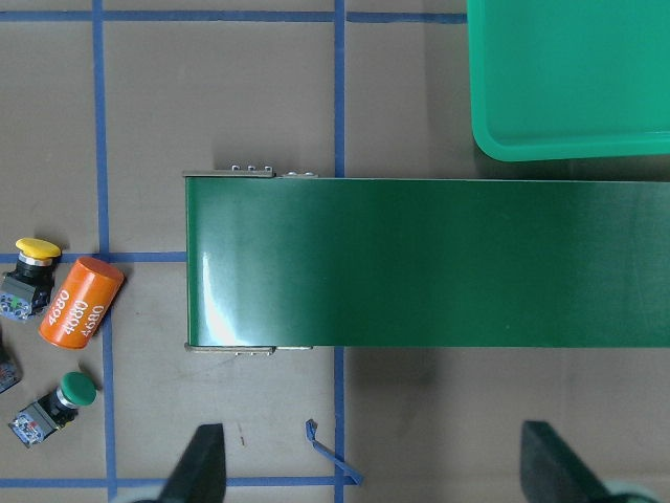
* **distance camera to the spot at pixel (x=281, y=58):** 0.487 m.
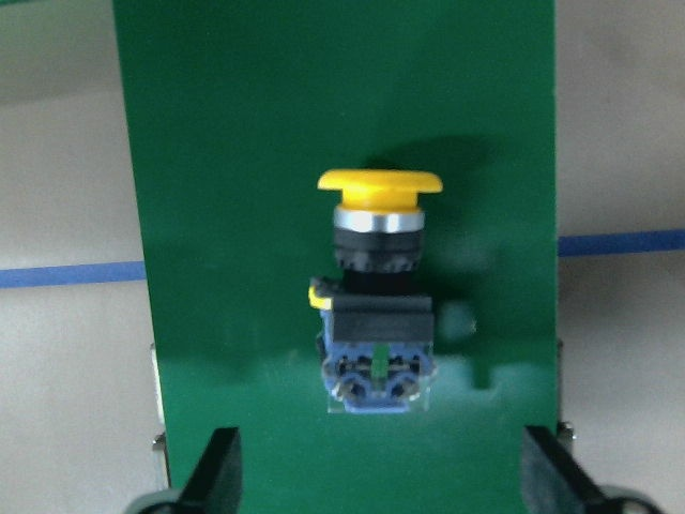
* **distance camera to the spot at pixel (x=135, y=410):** 0.271 m.
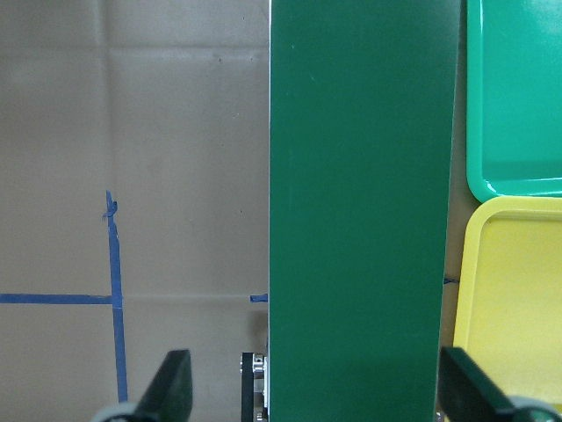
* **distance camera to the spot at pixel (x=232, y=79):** 0.390 m.
